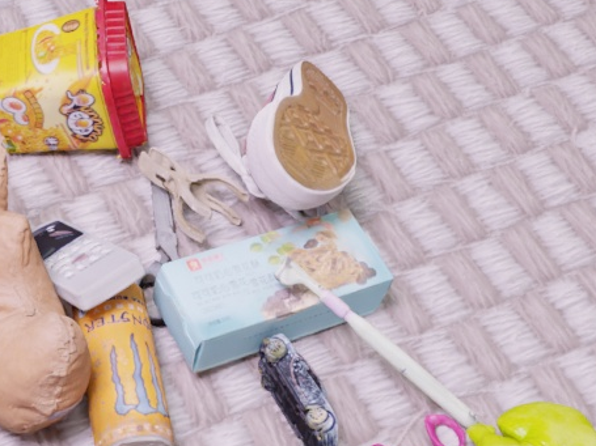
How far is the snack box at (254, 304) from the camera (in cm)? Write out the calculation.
Edges: (165, 324), (379, 253)
Physical size across the line of sight ≈ 17.5 cm
Size in pixels = √((379 - 165)² + (324 - 253)²) = 225 px
Focal length ≈ 1200 px
Distance = focal length · physical size / size in pixels = 1200 · 17.5 / 225 = 93.3 cm
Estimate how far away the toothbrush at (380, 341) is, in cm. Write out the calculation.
Edges: (281, 267), (476, 420)
Physical size across the line of sight ≈ 18.5 cm
Size in pixels = √((476 - 281)² + (420 - 267)²) = 248 px
Distance = focal length · physical size / size in pixels = 1200 · 18.5 / 248 = 89.5 cm
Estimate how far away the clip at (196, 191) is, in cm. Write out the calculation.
Edges: (136, 155), (246, 199)
Physical size across the line of sight ≈ 9.9 cm
Size in pixels = √((246 - 136)² + (199 - 155)²) = 118 px
Distance = focal length · physical size / size in pixels = 1200 · 9.9 / 118 = 100.7 cm
